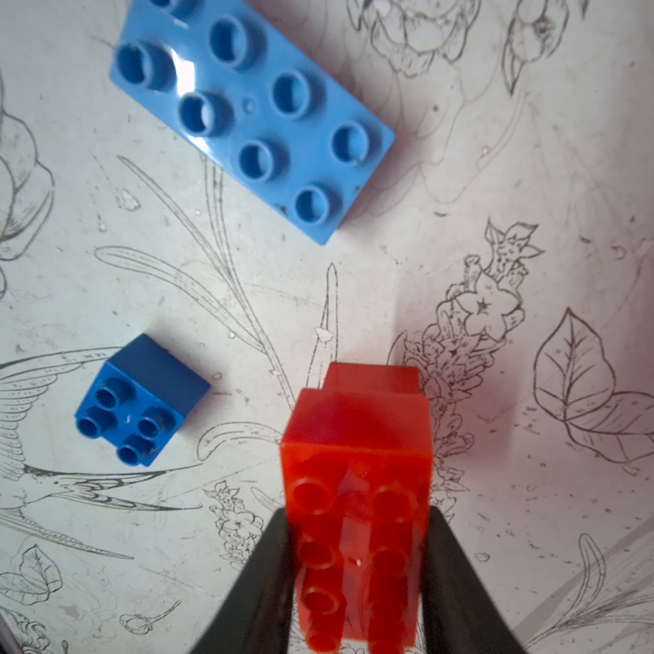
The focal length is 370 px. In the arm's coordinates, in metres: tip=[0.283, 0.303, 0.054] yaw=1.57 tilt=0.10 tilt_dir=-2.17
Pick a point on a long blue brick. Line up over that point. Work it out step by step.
Long blue brick: pixel (249, 113)
Spot straight below the gripper: (358, 530)
Error right in the picture: about -0.029 m
Error up in the picture: about 0.092 m
Picture right, in the arm's axes = (cos(yaw), sin(yaw)) = (cos(1.57), sin(1.57)) = (0.001, 1.000)
Picture up, in the arm's axes = (-sin(yaw), cos(yaw)) = (-1.000, 0.001)
Move = error right * picture right + error up * picture up = -0.029 * (0.001, 1.000) + 0.092 * (-1.000, 0.001) = (-0.092, -0.029) m
New position = tip + move = (0.283, 0.303) + (-0.092, -0.029) = (0.191, 0.274) m
Length of the move = sqrt((-0.092)^2 + (-0.029)^2) = 0.096 m
Lined up to begin with (within 0.02 m)? 0.096 >= 0.02, so no
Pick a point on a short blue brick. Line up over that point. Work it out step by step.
Short blue brick: pixel (139, 399)
Spot straight below the gripper: (358, 530)
Error right in the picture: about -0.078 m
Error up in the picture: about 0.010 m
Picture right, in the arm's axes = (cos(yaw), sin(yaw)) = (cos(1.57), sin(1.57)) = (0.001, 1.000)
Picture up, in the arm's axes = (-sin(yaw), cos(yaw)) = (-1.000, 0.001)
Move = error right * picture right + error up * picture up = -0.078 * (0.001, 1.000) + 0.010 * (-1.000, 0.001) = (-0.010, -0.078) m
New position = tip + move = (0.283, 0.303) + (-0.010, -0.078) = (0.273, 0.225) m
Length of the move = sqrt((-0.010)^2 + (-0.078)^2) = 0.079 m
Lined up to begin with (within 0.02 m)? 0.079 >= 0.02, so no
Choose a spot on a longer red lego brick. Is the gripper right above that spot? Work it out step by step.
Longer red lego brick: pixel (355, 453)
Spot straight below the gripper: (358, 530)
Error right in the picture: about 0.000 m
Error up in the picture: about 0.032 m
Picture right, in the arm's axes = (cos(yaw), sin(yaw)) = (cos(1.57), sin(1.57)) = (0.001, 1.000)
Picture up, in the arm's axes = (-sin(yaw), cos(yaw)) = (-1.000, 0.001)
Move = error right * picture right + error up * picture up = 0.000 * (0.001, 1.000) + 0.032 * (-1.000, 0.001) = (-0.032, 0.000) m
New position = tip + move = (0.283, 0.303) + (-0.032, 0.000) = (0.251, 0.303) m
Length of the move = sqrt((-0.032)^2 + 0.000^2) = 0.032 m
Lined up (within 0.02 m)? 0.032 >= 0.02, so no
